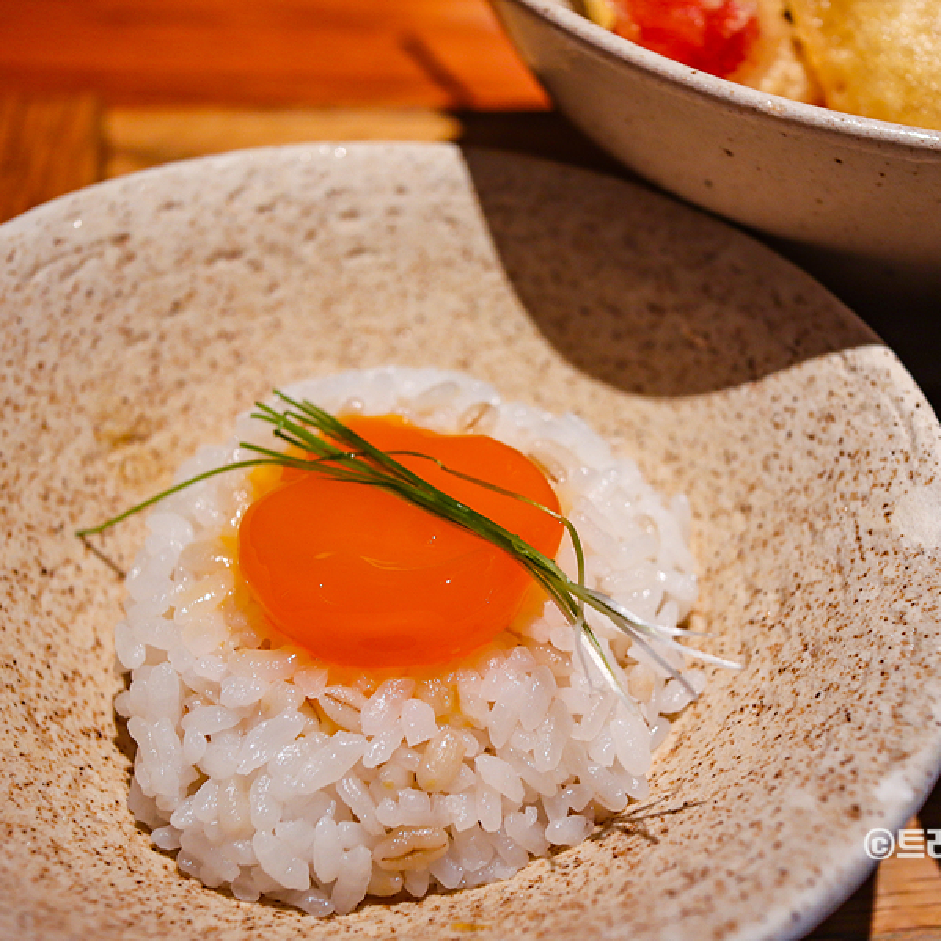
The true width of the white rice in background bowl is 7.8 cm.
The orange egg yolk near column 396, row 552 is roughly 4.3 cm across.
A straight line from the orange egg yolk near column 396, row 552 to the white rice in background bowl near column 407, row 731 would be 2.4 cm long.
